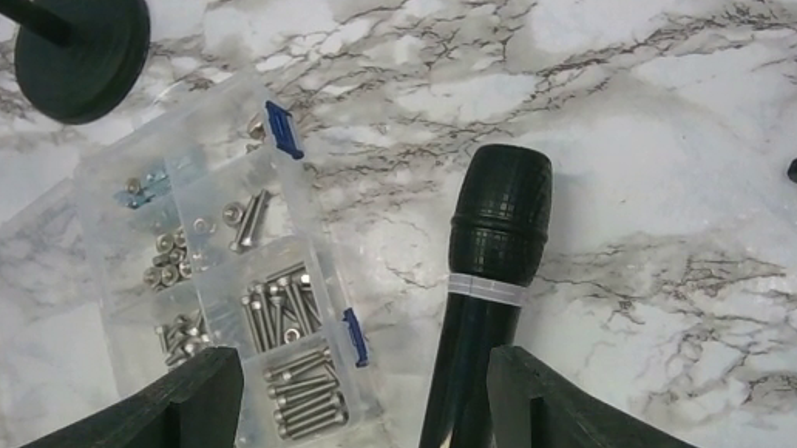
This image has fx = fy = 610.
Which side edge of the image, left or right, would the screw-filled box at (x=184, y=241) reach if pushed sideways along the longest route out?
Right.
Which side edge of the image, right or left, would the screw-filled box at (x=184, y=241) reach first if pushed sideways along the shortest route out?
Left.
